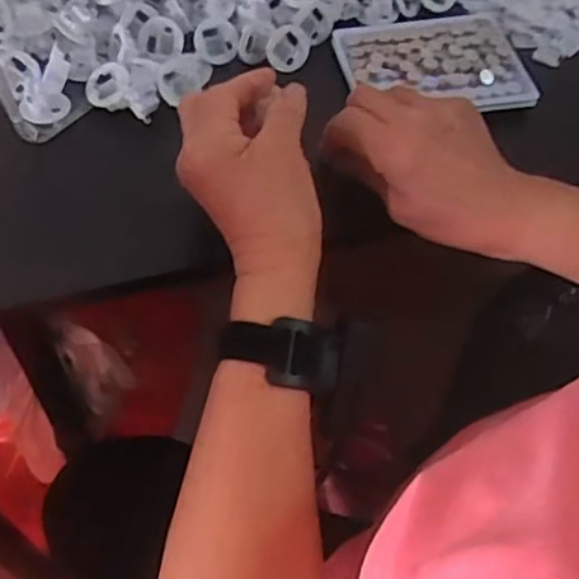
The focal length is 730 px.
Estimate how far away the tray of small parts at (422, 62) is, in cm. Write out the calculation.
Edges: (345, 78), (520, 59)
Real size ≈ 13.2 cm
Size in pixels = √((520 − 345)² + (78 − 59)²) = 176 px
Distance from the camera = focal length × real size / size in pixels = 730 × 13.2 / 176 = 54.8 cm
